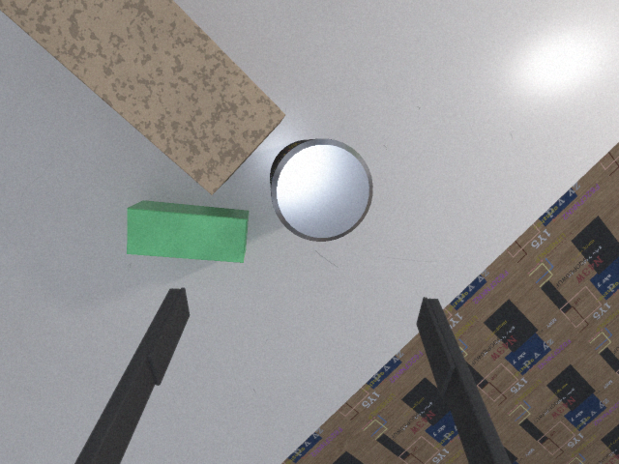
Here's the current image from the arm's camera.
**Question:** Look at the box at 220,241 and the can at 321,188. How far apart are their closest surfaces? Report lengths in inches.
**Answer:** 1in.

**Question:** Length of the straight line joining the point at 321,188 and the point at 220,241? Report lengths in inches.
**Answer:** 5in.

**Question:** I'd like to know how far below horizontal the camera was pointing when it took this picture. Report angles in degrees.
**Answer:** 74 deg.

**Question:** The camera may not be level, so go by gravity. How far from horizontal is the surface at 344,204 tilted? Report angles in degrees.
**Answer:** 0 deg.

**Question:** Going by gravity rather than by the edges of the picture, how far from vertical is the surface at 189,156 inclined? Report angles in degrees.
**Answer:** 90 deg.

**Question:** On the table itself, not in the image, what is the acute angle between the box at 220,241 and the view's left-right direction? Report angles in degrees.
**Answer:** 7 deg.

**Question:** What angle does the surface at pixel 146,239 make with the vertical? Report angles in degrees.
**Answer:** 90 deg.

